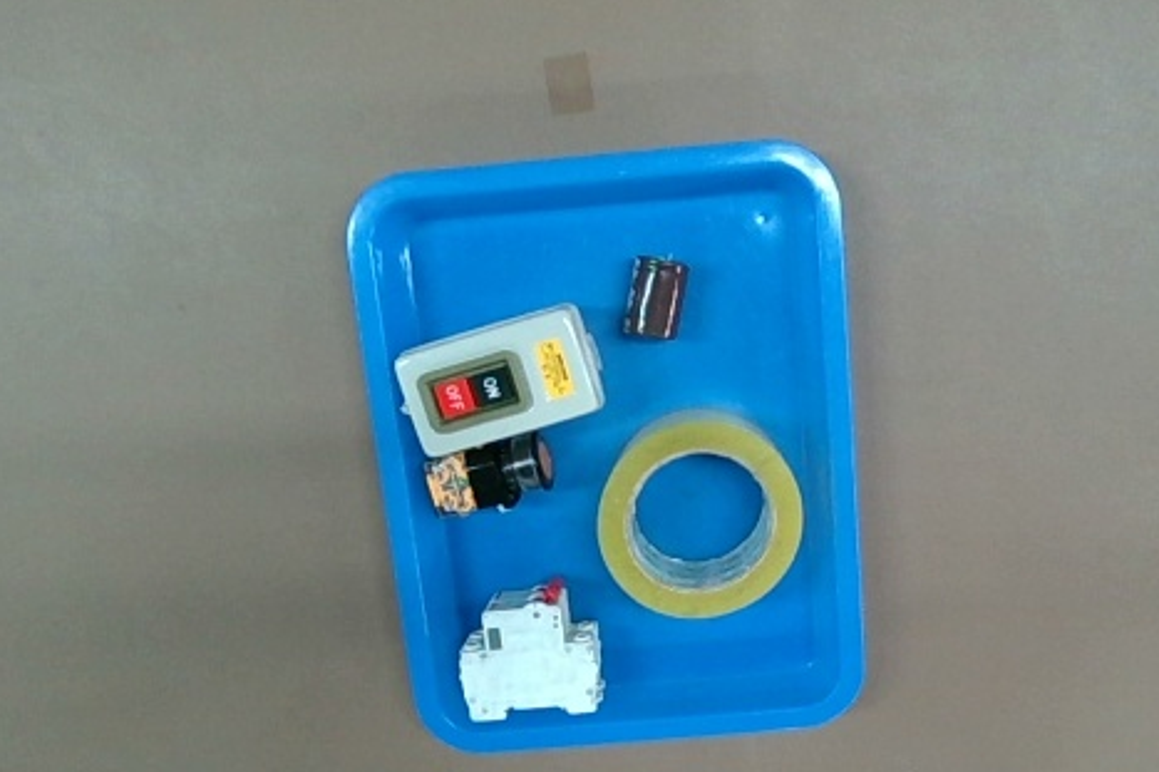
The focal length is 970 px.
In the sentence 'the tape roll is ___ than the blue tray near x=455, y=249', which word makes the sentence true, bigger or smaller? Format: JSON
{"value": "smaller"}
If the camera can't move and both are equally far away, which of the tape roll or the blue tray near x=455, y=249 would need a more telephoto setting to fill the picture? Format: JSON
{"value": "the tape roll"}
